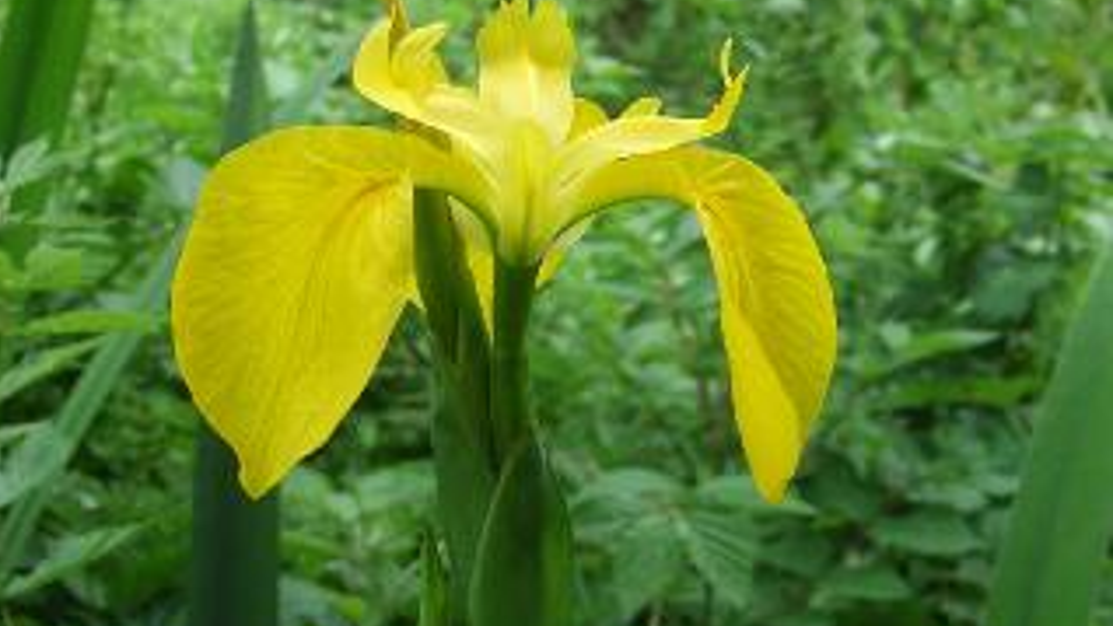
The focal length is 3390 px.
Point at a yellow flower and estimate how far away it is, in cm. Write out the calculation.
Pixel: (516, 201)
Edges: (187, 250), (803, 222)
Size in pixels = sqrt((803 - 187)^2 + (250 - 222)^2) = 617 px
True size ≈ 8.5 cm
Depth = focal length * true size / size in pixels = 3390 * 8.5 / 617 = 46.7 cm
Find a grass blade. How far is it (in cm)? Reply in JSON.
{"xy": [236, 624], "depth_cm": 60.8}
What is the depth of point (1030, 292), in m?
0.77
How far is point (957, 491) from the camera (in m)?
0.72
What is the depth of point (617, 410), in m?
0.80
